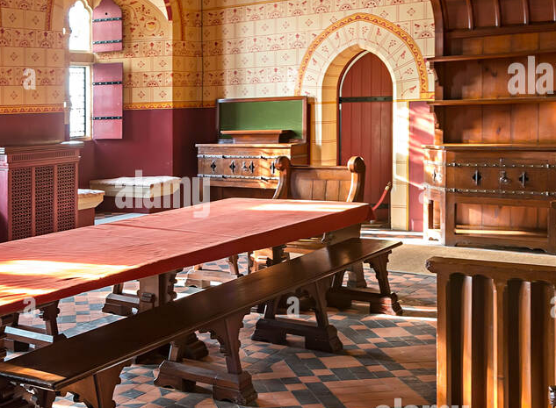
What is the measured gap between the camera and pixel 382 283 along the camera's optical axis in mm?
7204

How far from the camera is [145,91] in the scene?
13.0m

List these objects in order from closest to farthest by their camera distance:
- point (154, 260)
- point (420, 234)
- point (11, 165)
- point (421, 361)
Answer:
point (154, 260) < point (421, 361) < point (11, 165) < point (420, 234)

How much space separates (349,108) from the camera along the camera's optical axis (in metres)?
12.9

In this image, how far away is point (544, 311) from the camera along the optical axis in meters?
3.68

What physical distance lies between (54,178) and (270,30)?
13.9ft

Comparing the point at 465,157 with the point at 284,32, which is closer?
the point at 465,157

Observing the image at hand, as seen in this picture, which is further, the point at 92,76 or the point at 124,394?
the point at 92,76

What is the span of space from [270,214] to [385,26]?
227 inches

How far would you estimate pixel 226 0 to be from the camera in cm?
1303

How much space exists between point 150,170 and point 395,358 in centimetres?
794

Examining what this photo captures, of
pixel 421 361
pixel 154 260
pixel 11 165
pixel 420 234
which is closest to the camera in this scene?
pixel 154 260

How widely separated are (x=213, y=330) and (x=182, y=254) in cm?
48

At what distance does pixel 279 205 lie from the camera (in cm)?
730

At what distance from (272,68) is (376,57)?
4.96ft

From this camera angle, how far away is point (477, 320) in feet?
12.6

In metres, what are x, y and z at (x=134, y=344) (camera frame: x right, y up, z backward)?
(-0.70, -0.69, -4.00)

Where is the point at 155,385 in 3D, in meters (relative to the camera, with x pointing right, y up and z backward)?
(-0.76, -1.14, -5.14)

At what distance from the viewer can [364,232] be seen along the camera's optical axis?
11.7m

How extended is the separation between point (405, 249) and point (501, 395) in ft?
21.8

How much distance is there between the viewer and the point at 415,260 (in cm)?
963

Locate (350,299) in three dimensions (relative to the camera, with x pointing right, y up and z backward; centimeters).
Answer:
(61, -82, -729)

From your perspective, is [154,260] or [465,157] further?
[465,157]
